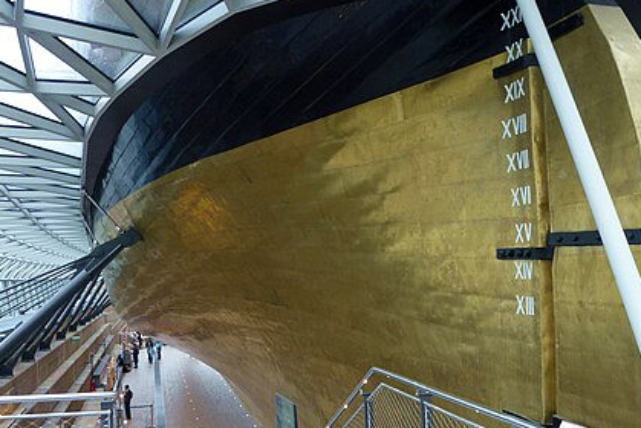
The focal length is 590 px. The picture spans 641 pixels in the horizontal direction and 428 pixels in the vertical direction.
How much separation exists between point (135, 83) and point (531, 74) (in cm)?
583

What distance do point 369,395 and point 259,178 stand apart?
9.81 feet

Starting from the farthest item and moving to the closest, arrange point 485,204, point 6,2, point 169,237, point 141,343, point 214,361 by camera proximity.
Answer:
point 141,343 > point 214,361 > point 169,237 > point 6,2 > point 485,204

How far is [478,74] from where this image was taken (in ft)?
15.6

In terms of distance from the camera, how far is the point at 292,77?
21.3 feet

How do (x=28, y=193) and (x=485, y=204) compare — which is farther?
(x=28, y=193)

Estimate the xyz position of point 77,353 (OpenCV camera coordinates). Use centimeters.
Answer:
(-1513, 871, 3573)

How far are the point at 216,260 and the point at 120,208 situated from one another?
4.14 metres

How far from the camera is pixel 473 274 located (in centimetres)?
487

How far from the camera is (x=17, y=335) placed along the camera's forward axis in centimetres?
961

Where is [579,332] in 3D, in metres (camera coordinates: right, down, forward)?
(1.75, 0.80, 4.12)

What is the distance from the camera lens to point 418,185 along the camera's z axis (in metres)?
5.30

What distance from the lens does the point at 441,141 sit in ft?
16.5

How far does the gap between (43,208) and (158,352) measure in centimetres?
2596

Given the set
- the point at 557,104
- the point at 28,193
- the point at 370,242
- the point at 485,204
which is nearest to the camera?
the point at 557,104

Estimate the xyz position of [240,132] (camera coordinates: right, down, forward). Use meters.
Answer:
(-1.01, -1.03, 7.32)

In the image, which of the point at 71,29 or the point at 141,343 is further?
the point at 141,343

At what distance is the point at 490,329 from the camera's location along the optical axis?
4.75 metres

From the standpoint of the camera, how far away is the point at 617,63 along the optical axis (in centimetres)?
397

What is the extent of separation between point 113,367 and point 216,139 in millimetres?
38270

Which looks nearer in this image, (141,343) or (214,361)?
(214,361)

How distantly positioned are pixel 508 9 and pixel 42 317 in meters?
8.74

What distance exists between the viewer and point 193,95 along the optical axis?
7946 mm
